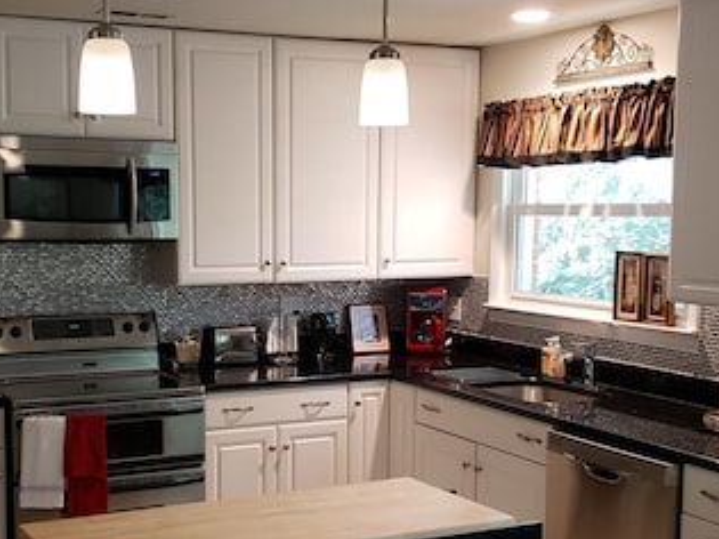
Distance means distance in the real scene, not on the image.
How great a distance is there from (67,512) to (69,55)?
175cm

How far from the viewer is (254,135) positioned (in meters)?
4.50

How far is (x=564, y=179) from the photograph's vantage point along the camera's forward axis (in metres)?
4.60

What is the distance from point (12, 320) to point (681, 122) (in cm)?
261

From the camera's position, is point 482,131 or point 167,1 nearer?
point 167,1

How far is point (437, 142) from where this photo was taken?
4922 millimetres

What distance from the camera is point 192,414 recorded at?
4.11 m

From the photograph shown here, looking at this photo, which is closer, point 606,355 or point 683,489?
point 683,489

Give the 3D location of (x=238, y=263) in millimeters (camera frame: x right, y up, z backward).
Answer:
(-517, 23, -4506)

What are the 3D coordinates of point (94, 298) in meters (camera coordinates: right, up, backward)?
(-1.14, -0.12, -4.51)

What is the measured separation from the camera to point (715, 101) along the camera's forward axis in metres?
3.38

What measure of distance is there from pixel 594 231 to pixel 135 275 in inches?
76.8

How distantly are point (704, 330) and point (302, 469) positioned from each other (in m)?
1.69

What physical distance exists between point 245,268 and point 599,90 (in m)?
1.59

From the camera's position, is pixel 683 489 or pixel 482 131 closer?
pixel 683 489

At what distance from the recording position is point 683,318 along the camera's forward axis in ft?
13.0

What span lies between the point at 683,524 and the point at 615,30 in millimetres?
1930

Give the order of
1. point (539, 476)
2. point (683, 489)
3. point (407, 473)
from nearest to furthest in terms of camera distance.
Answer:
point (683, 489) → point (539, 476) → point (407, 473)

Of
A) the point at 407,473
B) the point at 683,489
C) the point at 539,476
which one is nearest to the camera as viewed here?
the point at 683,489

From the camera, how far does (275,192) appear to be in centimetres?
456

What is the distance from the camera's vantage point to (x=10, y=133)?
158 inches

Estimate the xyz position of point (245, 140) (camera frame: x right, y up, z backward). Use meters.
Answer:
(-0.48, 0.54, -4.49)

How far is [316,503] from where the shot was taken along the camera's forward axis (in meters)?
2.49
